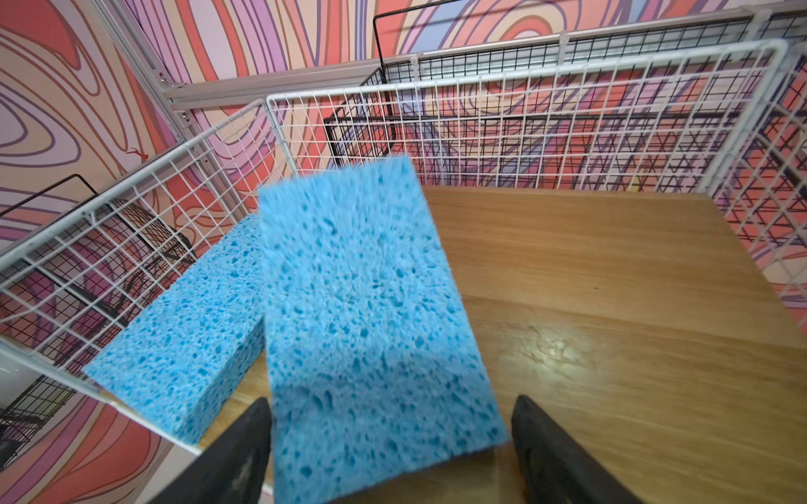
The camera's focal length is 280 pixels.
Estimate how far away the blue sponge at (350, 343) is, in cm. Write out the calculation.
Real size ≈ 10.6 cm
Edge pixels: (296, 179), (394, 475)
Size in the image = √((394 − 296)² + (475 − 179)²) = 312 px
Depth = focal length × real size / size in the image = 280 × 10.6 / 312 = 9.5 cm
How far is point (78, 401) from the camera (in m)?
0.463
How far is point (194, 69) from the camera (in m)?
0.479
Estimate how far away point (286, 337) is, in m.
0.098
